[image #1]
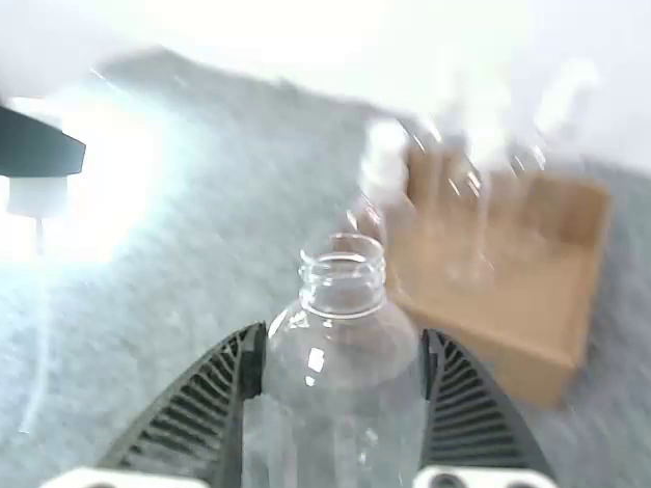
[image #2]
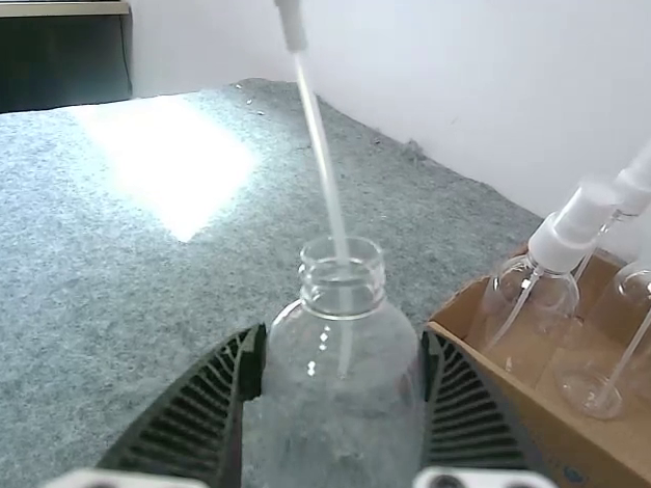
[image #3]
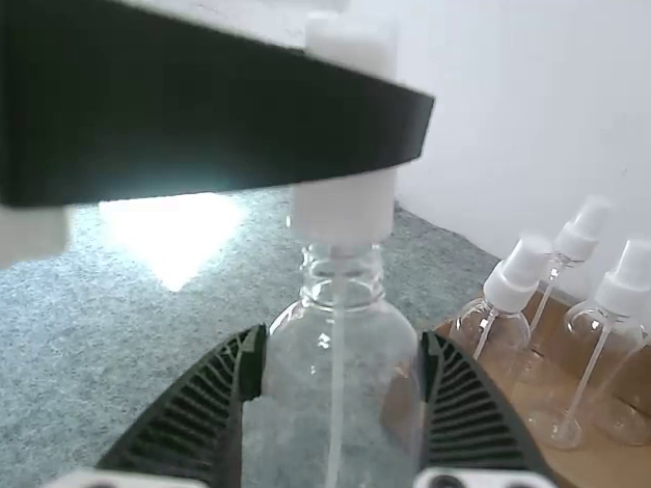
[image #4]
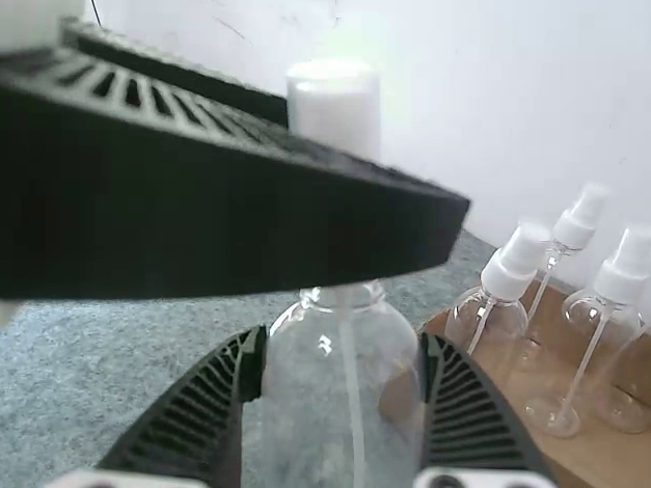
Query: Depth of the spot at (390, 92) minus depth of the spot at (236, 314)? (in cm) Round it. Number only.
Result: 19
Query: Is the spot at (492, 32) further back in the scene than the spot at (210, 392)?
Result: Yes.
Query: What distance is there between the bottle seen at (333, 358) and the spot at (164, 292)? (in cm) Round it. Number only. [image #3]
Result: 31
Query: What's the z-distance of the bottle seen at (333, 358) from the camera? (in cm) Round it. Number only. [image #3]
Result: 11
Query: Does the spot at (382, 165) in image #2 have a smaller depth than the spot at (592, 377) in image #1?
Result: No.
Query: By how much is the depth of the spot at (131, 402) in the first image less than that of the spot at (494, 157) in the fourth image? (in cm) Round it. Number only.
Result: 18
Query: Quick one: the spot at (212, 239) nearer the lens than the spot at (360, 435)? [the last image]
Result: Yes.
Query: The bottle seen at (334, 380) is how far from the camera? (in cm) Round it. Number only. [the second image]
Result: 11
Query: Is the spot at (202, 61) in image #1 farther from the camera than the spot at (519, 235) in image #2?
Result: Yes.
